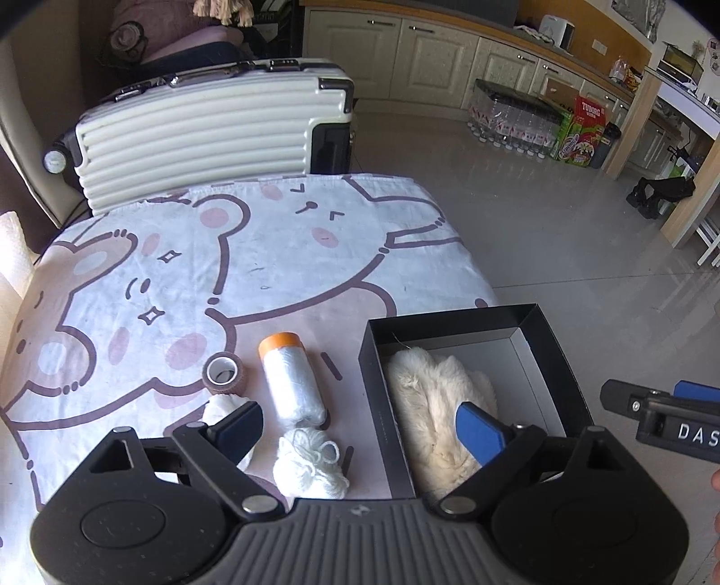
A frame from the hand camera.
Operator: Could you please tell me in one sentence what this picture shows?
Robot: A gripper is reaching over a bed with a cartoon-patterned sheet, where a few small items lie beside an open box holding something fluffy, with a suitcase and a kitchen area behind.
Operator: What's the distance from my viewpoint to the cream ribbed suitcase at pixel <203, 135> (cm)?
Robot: 42.3 centimetres
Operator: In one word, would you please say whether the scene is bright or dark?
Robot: Bright
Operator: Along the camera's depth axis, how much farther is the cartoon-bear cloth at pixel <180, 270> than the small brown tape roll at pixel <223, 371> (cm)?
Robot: 9.2 centimetres
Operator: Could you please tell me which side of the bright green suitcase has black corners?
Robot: The suitcase is silvery white, not green.
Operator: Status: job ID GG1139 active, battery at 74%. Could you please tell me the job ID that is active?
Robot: The active job ID is GG1139.
